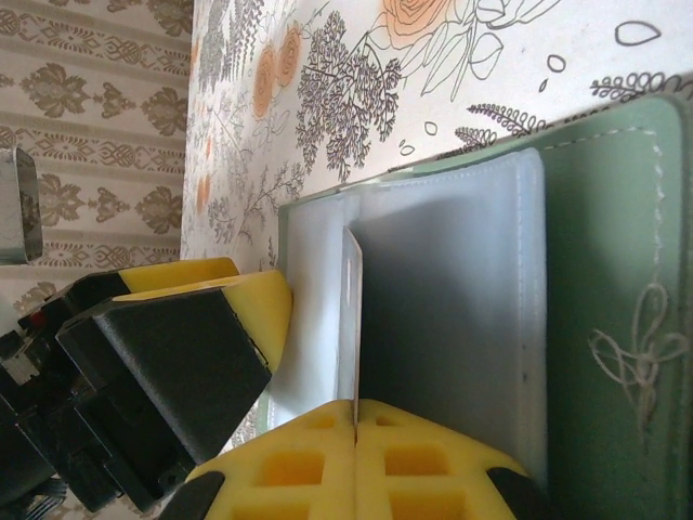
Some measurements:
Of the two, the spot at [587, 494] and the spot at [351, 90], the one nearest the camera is the spot at [587, 494].
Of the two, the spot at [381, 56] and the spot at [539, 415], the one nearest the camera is the spot at [539, 415].
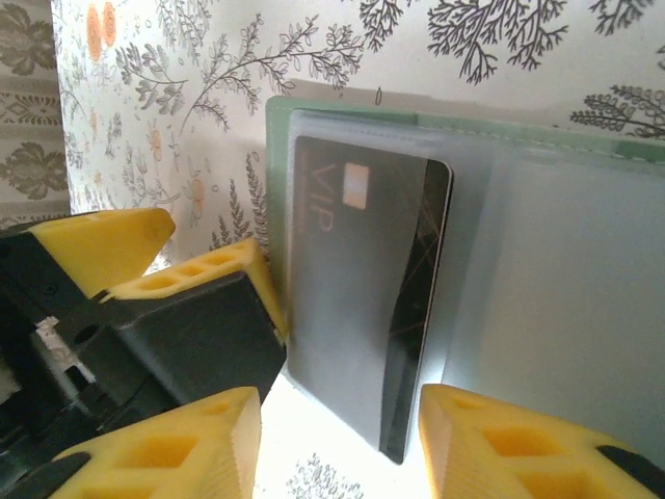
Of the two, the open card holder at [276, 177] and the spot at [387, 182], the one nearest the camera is the spot at [387, 182].
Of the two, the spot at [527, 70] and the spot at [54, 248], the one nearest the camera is the spot at [527, 70].
